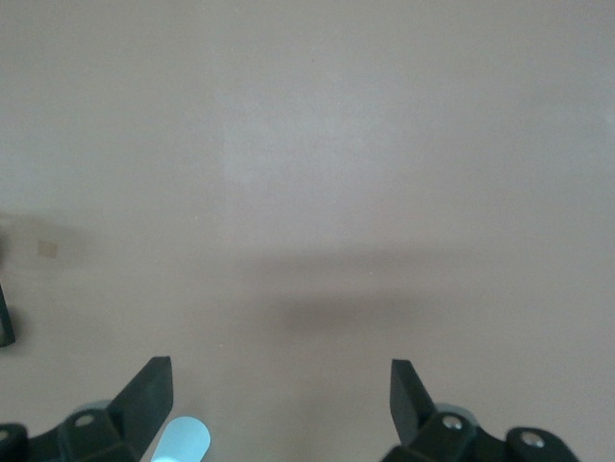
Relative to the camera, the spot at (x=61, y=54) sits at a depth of 52.8 centimetres.
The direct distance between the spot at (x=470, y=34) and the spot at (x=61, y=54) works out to 57.9 centimetres.
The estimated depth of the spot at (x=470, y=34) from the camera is 51.1 centimetres.
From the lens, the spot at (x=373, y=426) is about 58.4 centimetres away.
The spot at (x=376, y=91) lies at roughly 52.4 centimetres from the camera.
